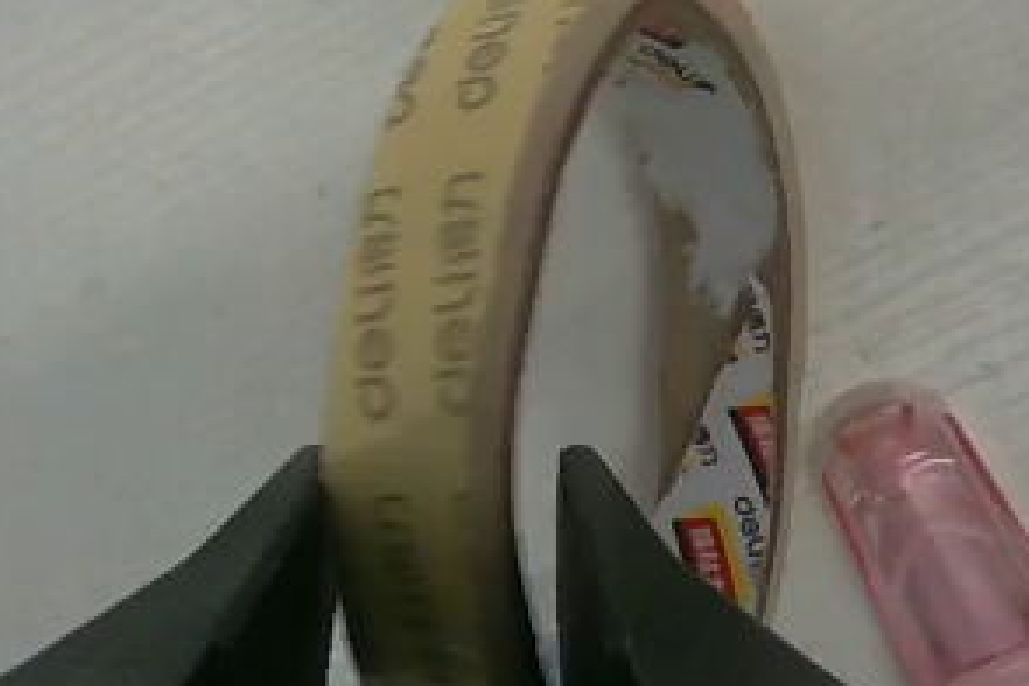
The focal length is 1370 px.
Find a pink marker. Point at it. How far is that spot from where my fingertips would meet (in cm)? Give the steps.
Where the fingertips would meet: at (433, 541), depth: about 14.8 cm
Pink marker: at (988, 638), depth: about 18.4 cm
Forward = object depth - fingertip depth = 18.4 - 14.8 = 3.6 cm
Right of the fingertips: about 7.3 cm
Down from the fingertips: about 1.9 cm
Total distance = sqrt(forward^2 + right^2 + down^2) = sqrt(3.6^2 + 7.3^2 + 1.9^2) = 8.4 cm
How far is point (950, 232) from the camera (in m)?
0.18
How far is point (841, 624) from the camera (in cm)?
19.9
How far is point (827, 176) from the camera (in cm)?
18.5
